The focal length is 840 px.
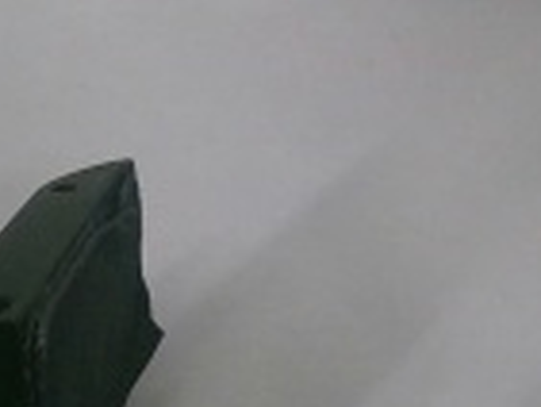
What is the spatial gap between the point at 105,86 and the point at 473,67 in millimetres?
76

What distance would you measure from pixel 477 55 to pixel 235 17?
52 millimetres

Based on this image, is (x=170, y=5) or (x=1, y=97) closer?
(x=1, y=97)

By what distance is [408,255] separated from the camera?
0.143 meters

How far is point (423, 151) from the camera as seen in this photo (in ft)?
0.510

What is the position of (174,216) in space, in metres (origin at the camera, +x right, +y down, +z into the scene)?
(-0.015, 0.002, 0.133)

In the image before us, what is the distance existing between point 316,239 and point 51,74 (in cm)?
5.1

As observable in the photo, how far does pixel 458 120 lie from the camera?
16.2 cm

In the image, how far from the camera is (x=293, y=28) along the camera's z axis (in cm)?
16.1

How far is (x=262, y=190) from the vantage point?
14.0 cm

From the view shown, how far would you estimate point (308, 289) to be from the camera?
13.4 cm

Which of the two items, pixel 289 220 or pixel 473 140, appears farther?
pixel 473 140

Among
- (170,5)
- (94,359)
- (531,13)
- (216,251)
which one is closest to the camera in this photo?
(94,359)

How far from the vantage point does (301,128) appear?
14.9 cm

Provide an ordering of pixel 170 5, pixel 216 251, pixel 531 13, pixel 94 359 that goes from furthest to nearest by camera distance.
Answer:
pixel 531 13, pixel 170 5, pixel 216 251, pixel 94 359

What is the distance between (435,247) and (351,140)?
0.025 meters

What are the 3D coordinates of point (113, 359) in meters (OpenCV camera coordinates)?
(-0.017, 0.017, 0.091)

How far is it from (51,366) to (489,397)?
3.33 inches

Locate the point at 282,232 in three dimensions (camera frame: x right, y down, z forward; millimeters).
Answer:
(2, 5, 138)

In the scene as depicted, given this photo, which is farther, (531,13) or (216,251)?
(531,13)

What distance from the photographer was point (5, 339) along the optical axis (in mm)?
68

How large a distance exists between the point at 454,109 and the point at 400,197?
0.027 meters

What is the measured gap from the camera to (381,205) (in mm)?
147
